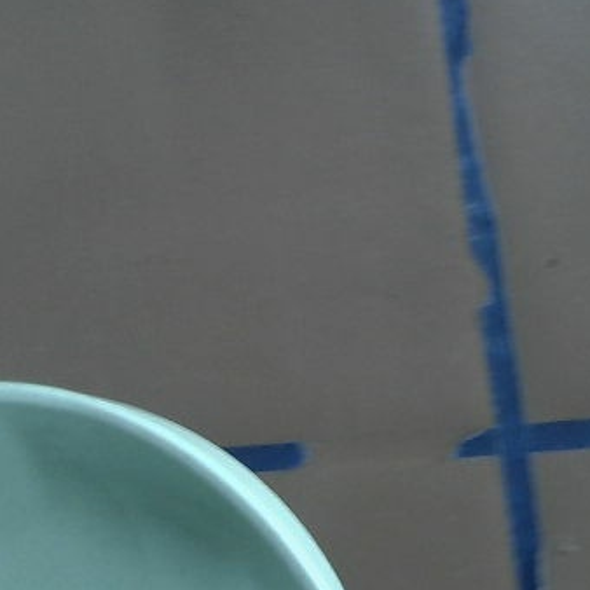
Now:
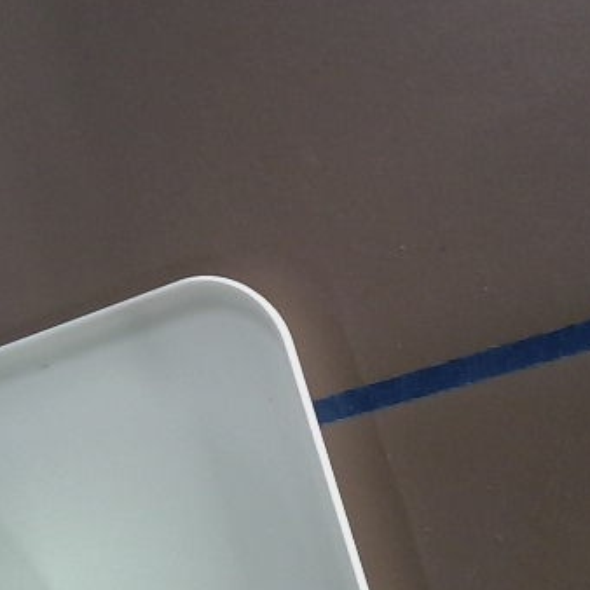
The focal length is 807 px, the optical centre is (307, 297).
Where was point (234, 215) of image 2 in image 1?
out of view
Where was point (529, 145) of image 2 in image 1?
[160, 283]
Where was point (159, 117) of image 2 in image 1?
out of view
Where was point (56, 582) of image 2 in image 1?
out of view
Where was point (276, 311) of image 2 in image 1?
out of view
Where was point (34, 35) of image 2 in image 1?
out of view
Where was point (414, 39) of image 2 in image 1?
[87, 161]
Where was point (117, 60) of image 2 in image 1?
out of view
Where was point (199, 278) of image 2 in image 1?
out of view
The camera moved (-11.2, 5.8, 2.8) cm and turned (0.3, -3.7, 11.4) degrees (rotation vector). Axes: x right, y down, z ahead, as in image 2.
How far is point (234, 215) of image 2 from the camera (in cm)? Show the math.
In image 1: out of view, so can't triangulate
Estimated depth ≈ 31.0 cm
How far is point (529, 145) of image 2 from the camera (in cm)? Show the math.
In image 1: (160, 283)
Lens distortion: small
With the camera's turn undone = (160, 283) rotated by (-0.3, 3.7, -11.4) degrees = (214, 311)
Disparity in x = 214 − 529 = -315 px
Pixels from centre = 214 − 307 = -93 px
Depth = (focal length × move right − pixels from centre × move ahead) / disparity = (807 × (-11.2) − (-93) × 2.8) / (-315) = (-9038.4 − (-260.4)) / (-315) = -8778 / (-315) = 27.9 cm
